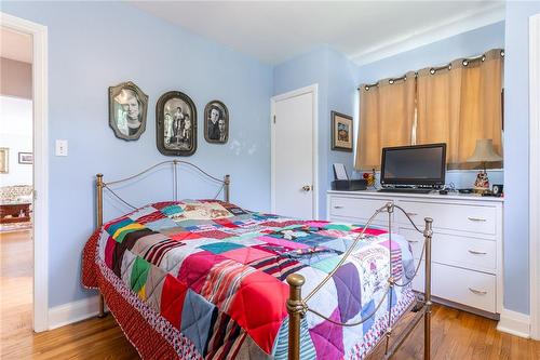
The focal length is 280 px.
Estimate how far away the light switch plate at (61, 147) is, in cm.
203.1
